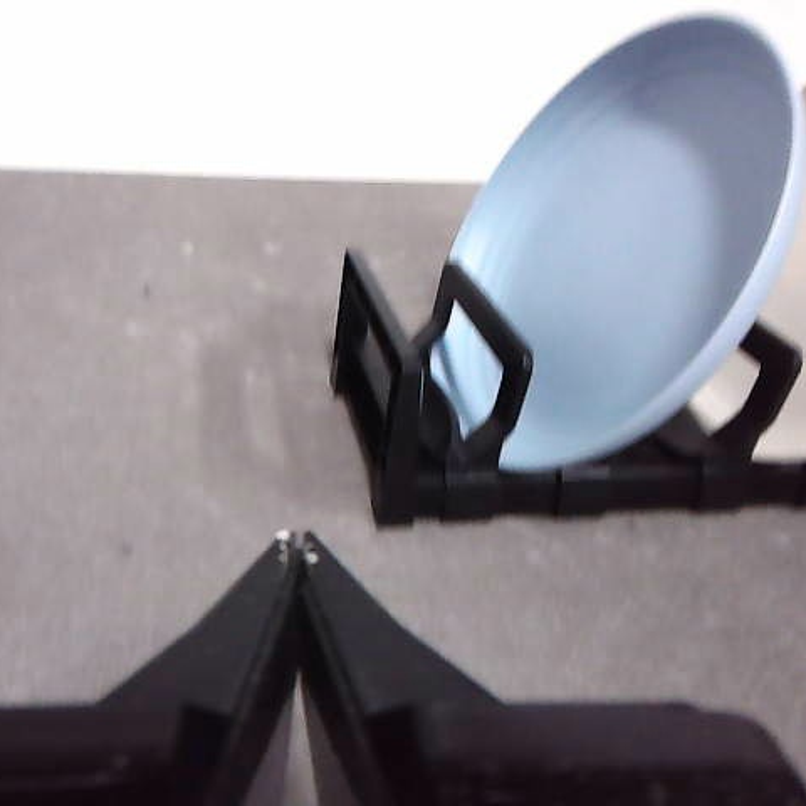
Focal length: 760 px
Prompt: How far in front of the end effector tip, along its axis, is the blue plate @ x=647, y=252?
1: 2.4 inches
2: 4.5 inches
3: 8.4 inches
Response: 3: 8.4 inches

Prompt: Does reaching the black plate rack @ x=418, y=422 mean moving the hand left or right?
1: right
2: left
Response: 1: right

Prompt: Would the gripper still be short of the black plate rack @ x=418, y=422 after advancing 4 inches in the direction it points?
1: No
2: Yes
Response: 2: Yes

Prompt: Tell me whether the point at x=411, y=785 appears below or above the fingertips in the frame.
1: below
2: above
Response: 1: below

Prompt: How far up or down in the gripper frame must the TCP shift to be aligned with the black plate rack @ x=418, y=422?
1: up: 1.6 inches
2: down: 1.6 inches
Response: 2: down: 1.6 inches

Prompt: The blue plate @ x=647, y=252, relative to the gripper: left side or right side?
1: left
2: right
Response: 2: right

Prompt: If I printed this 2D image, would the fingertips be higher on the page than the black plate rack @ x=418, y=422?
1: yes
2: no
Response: 2: no

